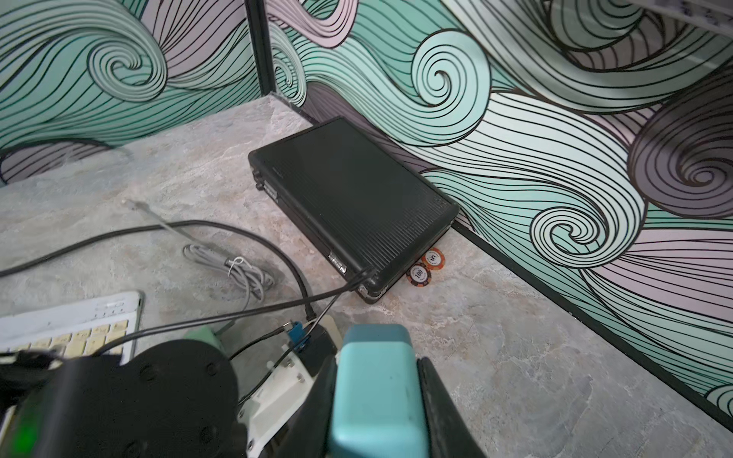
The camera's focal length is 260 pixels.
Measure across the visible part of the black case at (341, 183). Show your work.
Physical size ~ 29.3 cm
Opposite edges: (293, 135), (417, 259)
Size in the image = sqrt((417 - 293)**2 + (259 - 135)**2) = 175 px
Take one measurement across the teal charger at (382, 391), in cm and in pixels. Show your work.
Physical size ~ 2.4 cm
Opposite edges: (335, 391), (420, 391)
Size in the image = 420 - 335 = 85 px
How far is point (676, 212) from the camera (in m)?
0.315
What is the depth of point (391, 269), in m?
0.339
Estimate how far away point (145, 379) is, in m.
0.118
